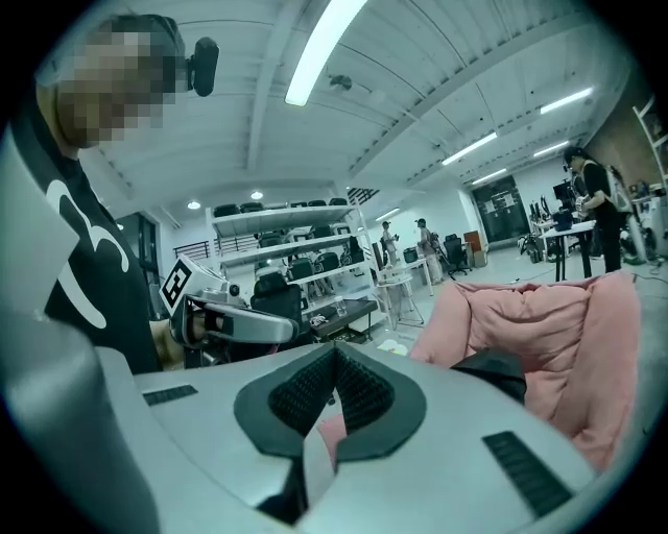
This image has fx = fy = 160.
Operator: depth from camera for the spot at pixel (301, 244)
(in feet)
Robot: The camera is separated from the spot at pixel (301, 244) by 6.3 feet.
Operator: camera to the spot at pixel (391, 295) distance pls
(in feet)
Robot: Seen from the camera, the spot at pixel (391, 295) lies at a depth of 8.4 feet.
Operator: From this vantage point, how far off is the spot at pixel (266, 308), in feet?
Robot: The camera sees the spot at pixel (266, 308) at a depth of 4.5 feet.
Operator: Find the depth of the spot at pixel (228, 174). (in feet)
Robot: In camera coordinates, the spot at pixel (228, 174) has a depth of 6.6 feet.
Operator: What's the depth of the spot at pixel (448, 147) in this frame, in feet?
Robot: By my estimate, the spot at pixel (448, 147) is 8.3 feet from the camera.
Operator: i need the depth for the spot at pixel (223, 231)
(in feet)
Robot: The spot at pixel (223, 231) has a depth from the camera of 5.6 feet.
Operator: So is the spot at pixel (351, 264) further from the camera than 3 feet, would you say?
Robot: Yes.
